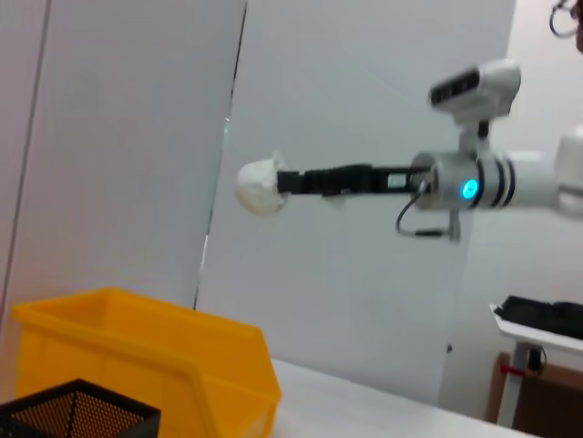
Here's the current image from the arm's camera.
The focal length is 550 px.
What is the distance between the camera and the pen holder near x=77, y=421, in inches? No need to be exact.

15

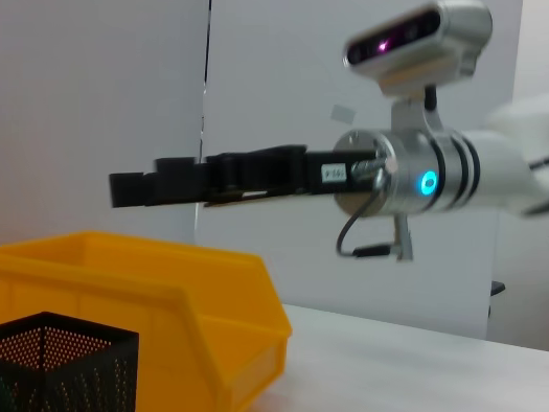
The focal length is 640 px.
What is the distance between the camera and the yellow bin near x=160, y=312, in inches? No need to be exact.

17

